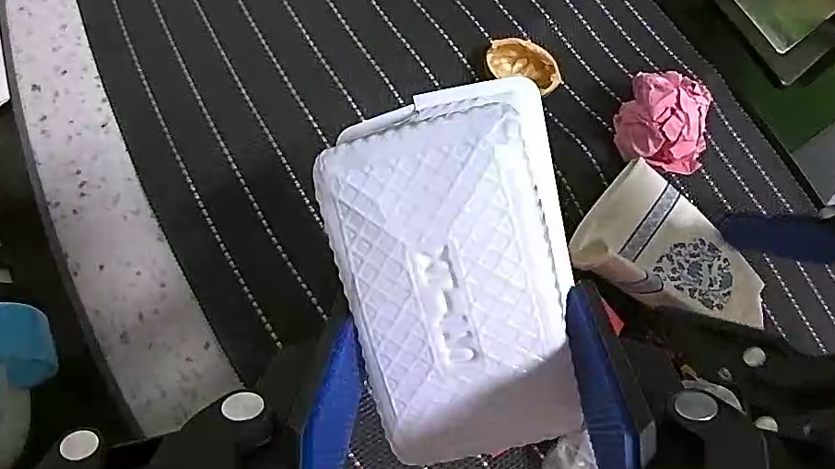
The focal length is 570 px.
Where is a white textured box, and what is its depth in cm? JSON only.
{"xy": [440, 203], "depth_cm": 9.9}
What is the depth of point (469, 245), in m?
0.099
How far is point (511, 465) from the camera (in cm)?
20.0
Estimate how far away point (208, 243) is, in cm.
20.8
